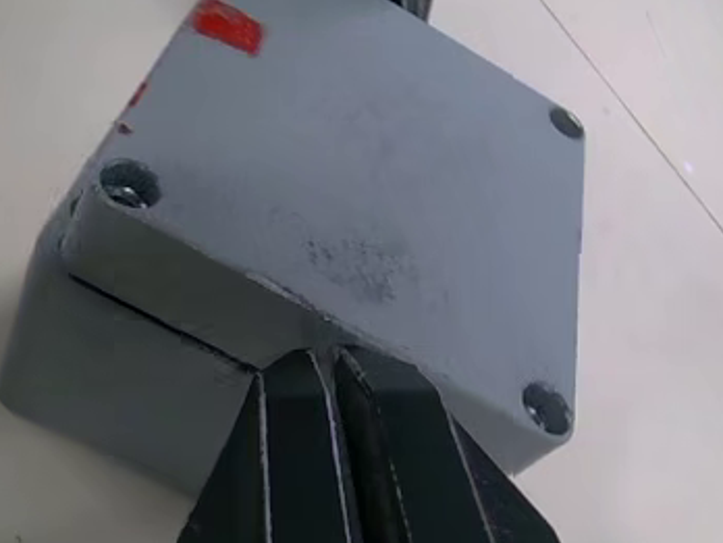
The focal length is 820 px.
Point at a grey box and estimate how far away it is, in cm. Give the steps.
Position in the image: (318, 175)
Opposite edges: (102, 145), (568, 431)
Size in pixels = √((568 − 102)² + (431 − 145)²) = 547 px
True size ≈ 7.2 cm
Depth = focal length × true size / size in pixels = 820 × 7.2 / 547 = 10.8 cm
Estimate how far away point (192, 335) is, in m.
0.108
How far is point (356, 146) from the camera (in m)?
0.122
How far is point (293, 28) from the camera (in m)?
0.133
